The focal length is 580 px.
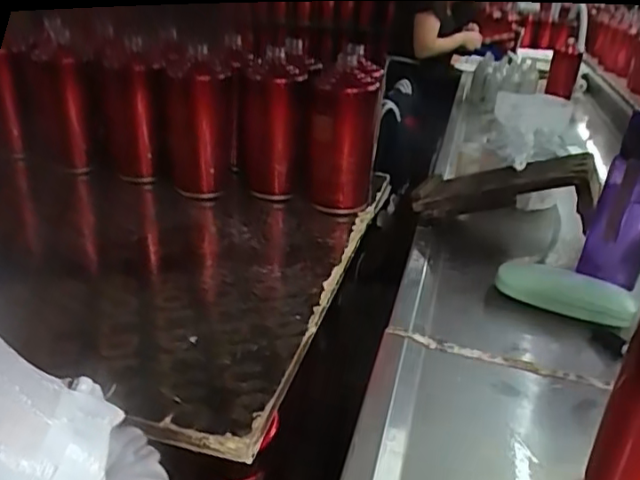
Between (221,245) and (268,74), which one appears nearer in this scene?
(221,245)

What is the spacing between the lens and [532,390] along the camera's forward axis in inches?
21.75

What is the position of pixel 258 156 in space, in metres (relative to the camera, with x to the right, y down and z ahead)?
(-0.087, -0.117, 0.814)

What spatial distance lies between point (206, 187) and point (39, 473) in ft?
1.877

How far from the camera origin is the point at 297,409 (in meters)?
0.820

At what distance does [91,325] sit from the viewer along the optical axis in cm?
52.0

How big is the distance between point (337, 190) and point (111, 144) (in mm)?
351

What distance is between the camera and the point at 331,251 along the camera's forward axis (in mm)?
671

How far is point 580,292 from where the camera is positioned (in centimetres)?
67.9

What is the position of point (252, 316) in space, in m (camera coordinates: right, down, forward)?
(-0.063, 0.071, 0.541)

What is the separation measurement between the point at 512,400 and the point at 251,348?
25.2 cm

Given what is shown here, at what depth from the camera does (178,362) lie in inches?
18.62

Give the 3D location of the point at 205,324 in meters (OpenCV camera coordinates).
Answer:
(-0.103, 0.076, 0.519)

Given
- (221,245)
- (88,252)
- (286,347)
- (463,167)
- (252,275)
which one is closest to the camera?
(286,347)

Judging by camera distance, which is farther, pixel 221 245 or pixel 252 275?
pixel 221 245

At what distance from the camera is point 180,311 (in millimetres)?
529

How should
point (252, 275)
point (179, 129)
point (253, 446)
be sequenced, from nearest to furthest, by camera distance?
1. point (253, 446)
2. point (252, 275)
3. point (179, 129)

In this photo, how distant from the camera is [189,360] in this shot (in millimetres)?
471

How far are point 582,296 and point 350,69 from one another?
1.342 ft

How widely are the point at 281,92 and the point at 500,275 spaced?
37.2 centimetres

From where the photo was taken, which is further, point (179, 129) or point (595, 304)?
point (179, 129)

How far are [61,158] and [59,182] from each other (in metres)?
0.040

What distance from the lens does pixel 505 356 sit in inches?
23.43
